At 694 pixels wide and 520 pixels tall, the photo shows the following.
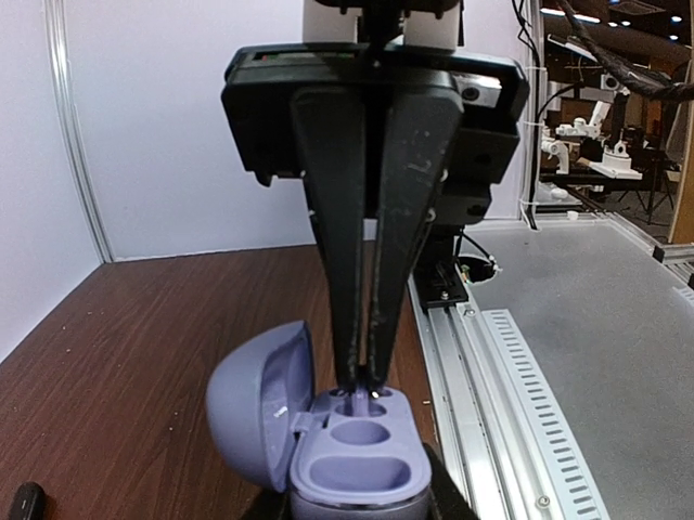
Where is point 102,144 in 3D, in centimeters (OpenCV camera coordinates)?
(-59.2, -29.4, 67.2)

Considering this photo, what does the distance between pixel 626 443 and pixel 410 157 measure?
358 mm

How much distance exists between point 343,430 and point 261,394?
2.6cm

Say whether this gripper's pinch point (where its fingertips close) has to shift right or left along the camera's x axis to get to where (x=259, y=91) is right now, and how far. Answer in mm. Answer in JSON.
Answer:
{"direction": "left", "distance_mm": 30}

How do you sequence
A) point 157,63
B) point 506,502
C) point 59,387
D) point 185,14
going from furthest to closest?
point 157,63
point 185,14
point 59,387
point 506,502

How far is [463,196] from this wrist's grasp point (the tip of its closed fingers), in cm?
10.0

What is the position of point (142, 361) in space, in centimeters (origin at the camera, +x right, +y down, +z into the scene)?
(-29.3, 12.4, 43.0)

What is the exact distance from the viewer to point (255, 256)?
697 millimetres

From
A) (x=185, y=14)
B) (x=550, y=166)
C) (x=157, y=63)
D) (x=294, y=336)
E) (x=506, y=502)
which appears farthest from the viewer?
(x=550, y=166)

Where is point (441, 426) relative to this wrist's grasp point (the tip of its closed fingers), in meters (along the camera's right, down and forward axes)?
(0.081, 0.096, 0.229)

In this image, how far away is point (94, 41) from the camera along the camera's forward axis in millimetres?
555

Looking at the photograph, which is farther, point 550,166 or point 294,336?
point 550,166

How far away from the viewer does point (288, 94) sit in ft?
0.32

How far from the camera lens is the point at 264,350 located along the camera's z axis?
73 millimetres

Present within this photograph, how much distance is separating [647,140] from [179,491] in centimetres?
481.8

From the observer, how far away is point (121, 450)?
29.9 centimetres

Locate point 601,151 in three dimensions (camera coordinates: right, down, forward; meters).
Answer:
(0.876, -0.429, 1.055)

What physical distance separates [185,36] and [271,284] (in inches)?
21.13

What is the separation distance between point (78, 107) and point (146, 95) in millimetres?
205

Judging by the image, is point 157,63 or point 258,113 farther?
point 157,63

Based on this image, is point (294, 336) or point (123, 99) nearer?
point (294, 336)

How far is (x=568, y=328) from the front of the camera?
0.42 metres

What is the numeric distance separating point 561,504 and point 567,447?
0.202 feet

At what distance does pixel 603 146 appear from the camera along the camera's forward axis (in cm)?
104.9

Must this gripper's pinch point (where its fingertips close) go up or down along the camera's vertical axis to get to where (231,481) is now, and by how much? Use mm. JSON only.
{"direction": "down", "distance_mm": 137}

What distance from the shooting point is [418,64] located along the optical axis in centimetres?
10.1

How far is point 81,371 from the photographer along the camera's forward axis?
0.41m
